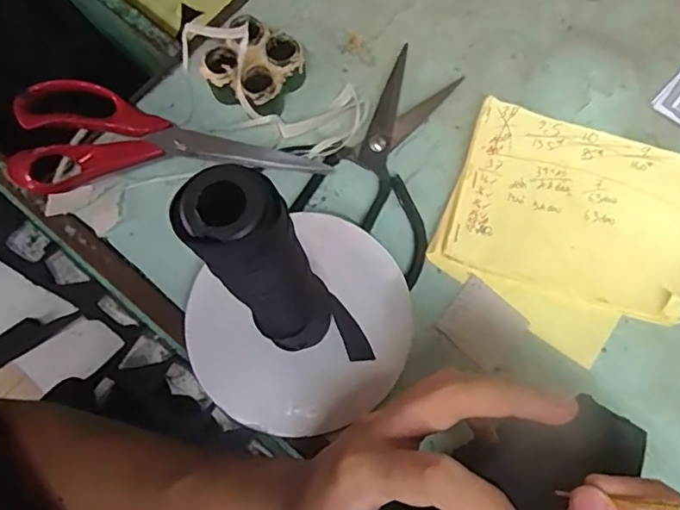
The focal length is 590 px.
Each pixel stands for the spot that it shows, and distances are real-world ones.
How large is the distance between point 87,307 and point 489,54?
53.2 centimetres

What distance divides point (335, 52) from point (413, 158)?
0.325 ft

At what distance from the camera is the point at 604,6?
42.6 cm

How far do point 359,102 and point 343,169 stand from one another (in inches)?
1.97

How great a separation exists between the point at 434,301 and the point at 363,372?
0.065 meters

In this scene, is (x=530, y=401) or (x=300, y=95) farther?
(x=300, y=95)

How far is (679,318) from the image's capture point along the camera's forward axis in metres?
0.353

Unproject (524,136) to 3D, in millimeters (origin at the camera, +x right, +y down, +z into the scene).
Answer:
(123, -79, 389)

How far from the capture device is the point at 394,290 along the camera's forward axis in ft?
1.191

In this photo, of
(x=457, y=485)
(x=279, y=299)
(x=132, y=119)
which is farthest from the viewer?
(x=132, y=119)

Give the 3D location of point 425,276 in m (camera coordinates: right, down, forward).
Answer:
(0.055, 0.014, 0.374)

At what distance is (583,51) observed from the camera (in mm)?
412

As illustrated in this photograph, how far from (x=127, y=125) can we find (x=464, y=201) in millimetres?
232

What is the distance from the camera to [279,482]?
1.038 ft

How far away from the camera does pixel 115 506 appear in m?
0.360

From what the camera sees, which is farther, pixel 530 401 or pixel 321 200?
pixel 321 200

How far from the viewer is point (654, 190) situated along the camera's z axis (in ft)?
1.243

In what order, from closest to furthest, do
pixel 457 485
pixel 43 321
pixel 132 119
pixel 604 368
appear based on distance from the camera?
pixel 457 485
pixel 604 368
pixel 132 119
pixel 43 321

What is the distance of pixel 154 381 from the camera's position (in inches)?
26.67

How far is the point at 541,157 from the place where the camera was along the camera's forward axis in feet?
1.269

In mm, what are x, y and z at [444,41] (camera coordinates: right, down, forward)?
(76, -155, 423)

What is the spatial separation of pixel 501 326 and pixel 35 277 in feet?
1.913

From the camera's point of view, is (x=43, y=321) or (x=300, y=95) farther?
(x=43, y=321)
